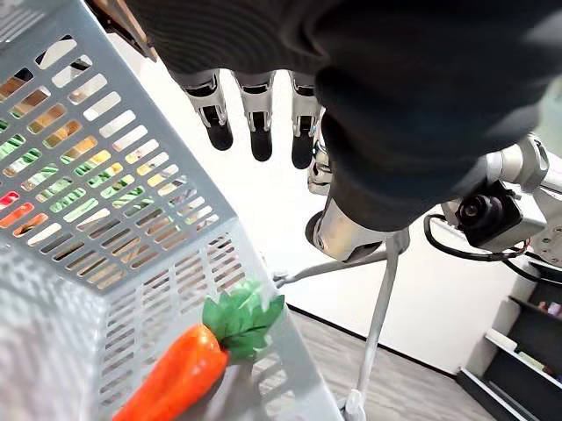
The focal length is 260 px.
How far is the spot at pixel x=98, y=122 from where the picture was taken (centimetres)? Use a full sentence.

Looking through the camera, the spot at pixel x=98, y=122 is about 21.8 centimetres away.

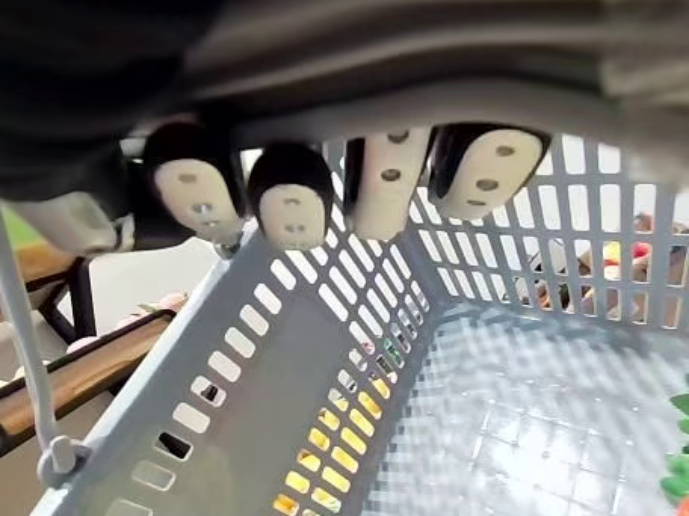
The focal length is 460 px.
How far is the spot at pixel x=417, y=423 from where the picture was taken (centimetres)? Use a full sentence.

Looking through the camera, the spot at pixel x=417, y=423 is about 30.6 centimetres away.

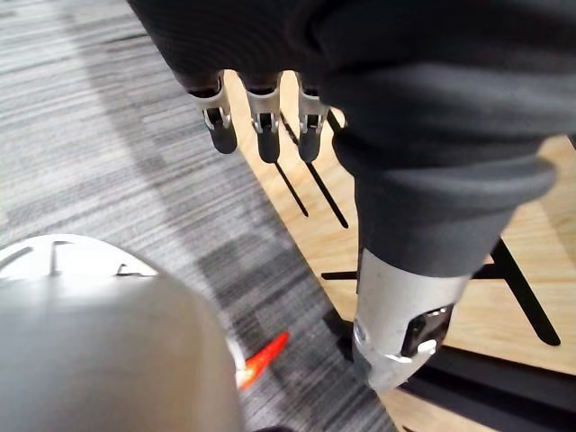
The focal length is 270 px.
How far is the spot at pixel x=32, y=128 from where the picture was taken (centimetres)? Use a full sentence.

Looking through the camera, the spot at pixel x=32, y=128 is about 52.6 centimetres away.

